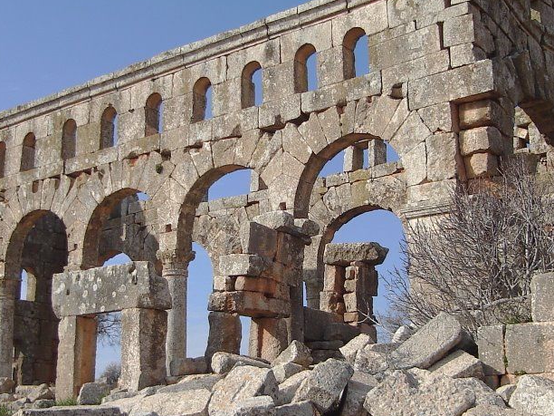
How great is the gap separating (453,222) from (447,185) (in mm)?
1252

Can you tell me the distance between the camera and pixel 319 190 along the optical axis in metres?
19.9

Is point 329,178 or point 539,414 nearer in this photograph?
point 539,414

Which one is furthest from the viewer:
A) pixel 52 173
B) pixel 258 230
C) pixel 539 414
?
pixel 52 173

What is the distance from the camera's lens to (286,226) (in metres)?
12.8

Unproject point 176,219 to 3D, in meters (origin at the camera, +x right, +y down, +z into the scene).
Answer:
(-1.78, 0.21, 16.82)

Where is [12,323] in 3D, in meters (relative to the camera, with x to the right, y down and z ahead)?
(-5.39, 2.34, 19.22)

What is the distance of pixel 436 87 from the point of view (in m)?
13.9

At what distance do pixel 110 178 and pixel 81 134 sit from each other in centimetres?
142

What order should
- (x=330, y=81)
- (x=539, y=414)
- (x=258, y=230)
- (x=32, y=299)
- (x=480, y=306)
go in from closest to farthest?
(x=539, y=414), (x=480, y=306), (x=258, y=230), (x=330, y=81), (x=32, y=299)

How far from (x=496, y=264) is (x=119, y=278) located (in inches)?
175

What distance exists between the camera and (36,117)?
19701 millimetres

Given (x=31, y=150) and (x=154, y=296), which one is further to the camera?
(x=31, y=150)

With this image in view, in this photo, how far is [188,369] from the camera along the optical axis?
1152 centimetres

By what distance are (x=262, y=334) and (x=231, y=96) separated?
17.7ft

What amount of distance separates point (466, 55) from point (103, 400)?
7.12 metres

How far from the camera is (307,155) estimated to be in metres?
15.2

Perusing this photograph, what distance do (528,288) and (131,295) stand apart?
4.55 m

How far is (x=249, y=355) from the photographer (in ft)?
40.8

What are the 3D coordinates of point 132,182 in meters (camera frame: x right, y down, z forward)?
(-2.68, -0.47, 17.58)

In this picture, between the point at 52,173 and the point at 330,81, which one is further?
the point at 52,173

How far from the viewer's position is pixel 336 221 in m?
19.4

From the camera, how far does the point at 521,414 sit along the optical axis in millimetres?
6953
